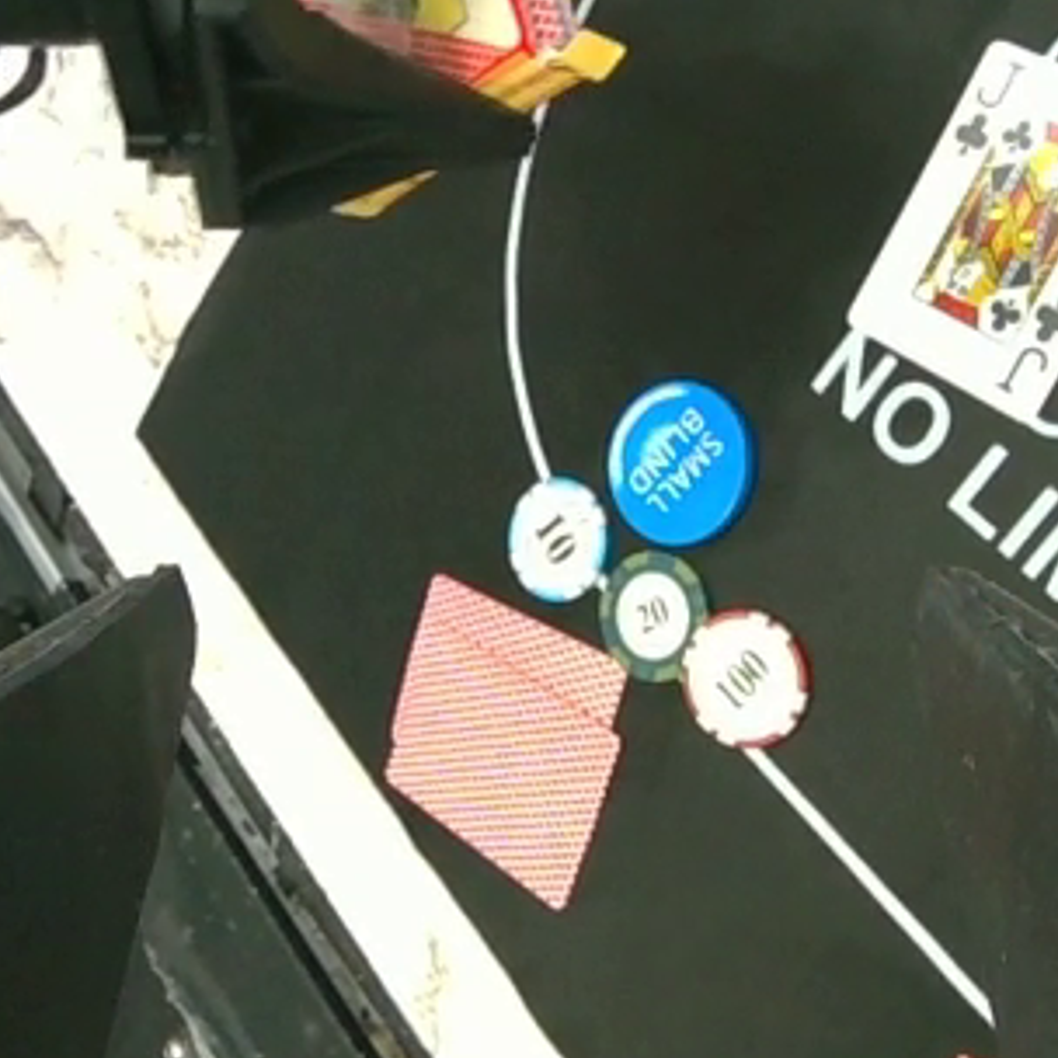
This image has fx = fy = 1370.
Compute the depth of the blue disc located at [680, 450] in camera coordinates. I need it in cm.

41.9 centimetres

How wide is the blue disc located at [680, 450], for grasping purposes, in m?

0.051 metres

